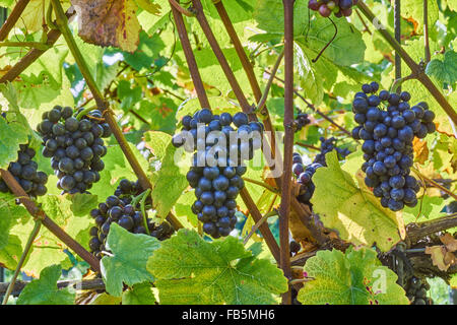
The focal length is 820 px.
- Estimate, in the real 3D scene, the distance from the green leaf at (x=212, y=272) to the bunch of grapes at (x=390, y=142). In cm, please. No need to be exact. Number only.
= 23
- Estimate, in the real 3D scene, the distance from the grape stem at (x=269, y=83) to point (x=92, y=20). In cm, please. No need to be exact. Number only.
= 21
- Estimate, in the real 3D scene, the distance from point (x=89, y=131) to point (x=218, y=147). In cm, please. No need to be exact. Number only.
= 25
